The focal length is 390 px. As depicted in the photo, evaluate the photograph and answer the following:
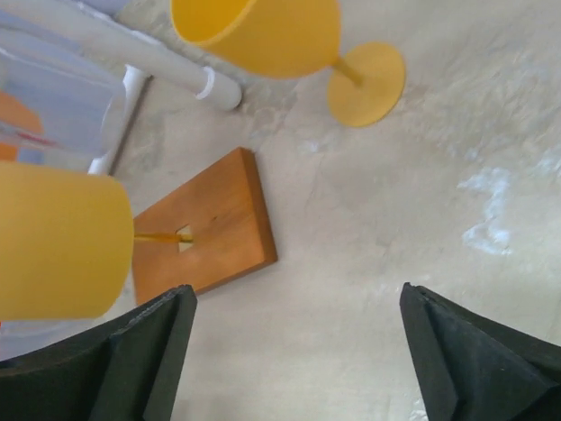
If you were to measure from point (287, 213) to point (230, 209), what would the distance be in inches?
2.40

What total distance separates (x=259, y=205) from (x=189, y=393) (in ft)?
0.73

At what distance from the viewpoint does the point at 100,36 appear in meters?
0.31

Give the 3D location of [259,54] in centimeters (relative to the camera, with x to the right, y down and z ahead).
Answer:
(-1.1, -8.7, 22.1)

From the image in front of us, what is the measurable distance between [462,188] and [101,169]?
491 millimetres

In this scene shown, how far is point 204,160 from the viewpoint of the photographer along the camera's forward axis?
1.502 ft

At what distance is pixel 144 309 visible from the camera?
117mm

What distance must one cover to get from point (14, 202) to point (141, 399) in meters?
0.12

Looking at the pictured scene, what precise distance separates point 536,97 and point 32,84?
321mm

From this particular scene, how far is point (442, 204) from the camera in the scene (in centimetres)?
27.8

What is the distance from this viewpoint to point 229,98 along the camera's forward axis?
16.17 inches

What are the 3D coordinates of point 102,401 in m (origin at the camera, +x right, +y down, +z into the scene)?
(-0.038, 0.040, 0.084)

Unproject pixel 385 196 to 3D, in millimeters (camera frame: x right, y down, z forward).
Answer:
(84, -11, 308)

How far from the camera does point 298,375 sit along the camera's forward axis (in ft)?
1.11

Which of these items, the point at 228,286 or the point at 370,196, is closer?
the point at 370,196

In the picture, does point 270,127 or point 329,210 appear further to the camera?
point 270,127

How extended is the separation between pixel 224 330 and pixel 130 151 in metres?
0.30

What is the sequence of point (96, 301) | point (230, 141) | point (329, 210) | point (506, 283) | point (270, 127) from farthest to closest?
1. point (230, 141)
2. point (270, 127)
3. point (329, 210)
4. point (506, 283)
5. point (96, 301)

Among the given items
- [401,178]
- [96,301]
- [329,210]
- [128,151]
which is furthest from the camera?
[128,151]

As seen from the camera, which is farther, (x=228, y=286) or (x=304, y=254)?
(x=228, y=286)

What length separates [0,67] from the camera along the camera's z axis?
9.38 inches

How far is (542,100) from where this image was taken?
0.24 m

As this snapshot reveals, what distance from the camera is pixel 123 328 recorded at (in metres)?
0.10
